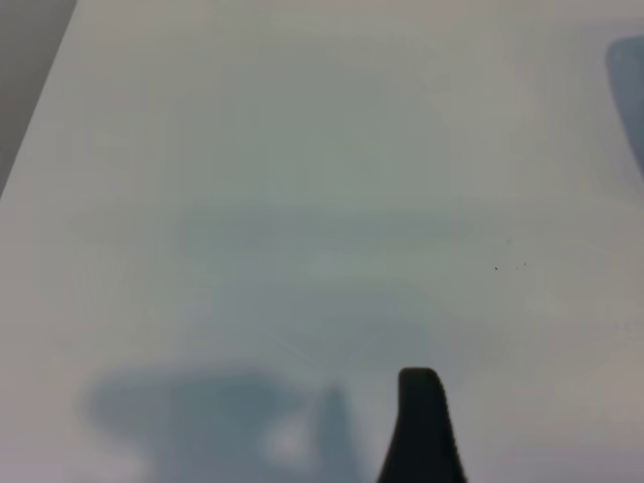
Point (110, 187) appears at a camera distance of 31.4 cm.
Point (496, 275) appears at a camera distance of 28.0 cm.
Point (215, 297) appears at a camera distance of 27.5 cm.
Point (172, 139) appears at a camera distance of 33.4 cm.
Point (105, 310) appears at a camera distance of 27.2 cm.
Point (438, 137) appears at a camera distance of 33.2 cm.
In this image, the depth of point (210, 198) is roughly 30.9 cm.
